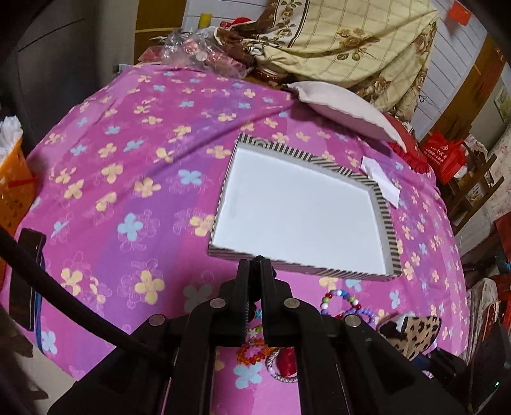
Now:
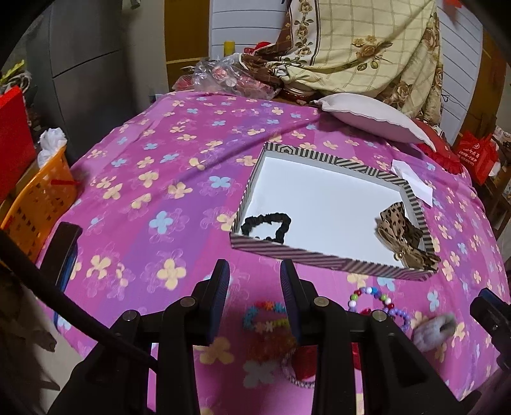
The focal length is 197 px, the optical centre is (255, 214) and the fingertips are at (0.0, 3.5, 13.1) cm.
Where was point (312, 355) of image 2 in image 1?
[291, 355]
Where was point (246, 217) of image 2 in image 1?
[220, 220]
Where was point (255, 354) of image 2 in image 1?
[242, 359]
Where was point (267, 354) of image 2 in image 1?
[254, 358]
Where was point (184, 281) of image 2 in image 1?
[164, 294]
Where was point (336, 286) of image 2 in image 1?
[310, 289]
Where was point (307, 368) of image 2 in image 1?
[289, 366]
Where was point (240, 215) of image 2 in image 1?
[215, 220]
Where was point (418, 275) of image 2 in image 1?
[383, 278]
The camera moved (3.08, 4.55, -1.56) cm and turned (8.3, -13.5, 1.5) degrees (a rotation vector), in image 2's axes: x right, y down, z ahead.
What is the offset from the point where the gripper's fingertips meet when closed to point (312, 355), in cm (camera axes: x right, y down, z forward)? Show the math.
In image 1: (291, 355)
Lens distortion: too large to triangulate
Depth by eye ≈ 15.8 cm
Right of the camera ≈ 5.8 cm
Down from the camera ≈ 14.5 cm
From the fingertips = (right, down, depth) - fingertips = (5.8, 14.5, 15.8) - (0.0, 3.5, 13.1) = (5.8, 11.0, 2.7) cm
Between the fingers? no
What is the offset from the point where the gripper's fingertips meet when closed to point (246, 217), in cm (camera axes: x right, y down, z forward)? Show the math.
In image 1: (220, 220)
Lens distortion: small
Corrected for the turn = (220, 220) rotated by (-8.3, 13.5, -1.5) degrees = (267, 249)
Parallax in y = 249 - 217 = 32 px
Pixels from centre = 249 - 214 = 35 px
Depth = (focal length × move down - pixels from centre × move ahead) / parallax = (197 × 4.55 - 35 × (-1.56)) / 32 = (896.35 - (-54.6)) / 32 = 950.95 / 32 = 29.7 cm
Right of the camera = (x - centre x) × depth / focal length = (246 - 255) × 29.7 / 197 = -1.4 cm
Down from the camera = (y - centre y) × depth / focal length = (217 - 214) × 29.7 / 197 = 0.5 cm
From the fingertips = (right, down, depth) - fingertips = (-1.4, 0.5, 29.7) - (0.0, 3.5, 13.1) = (-1.4, -3.0, 16.6) cm
Between the fingers? no
